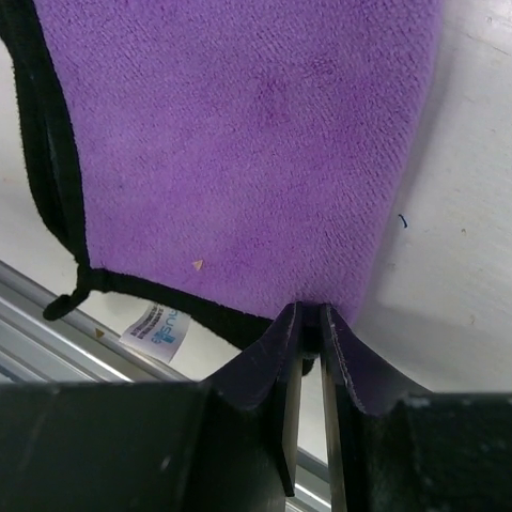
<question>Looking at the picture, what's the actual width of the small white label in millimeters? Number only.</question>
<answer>19</answer>
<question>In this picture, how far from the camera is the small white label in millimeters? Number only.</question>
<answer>165</answer>
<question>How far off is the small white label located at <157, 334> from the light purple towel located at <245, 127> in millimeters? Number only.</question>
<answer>87</answer>
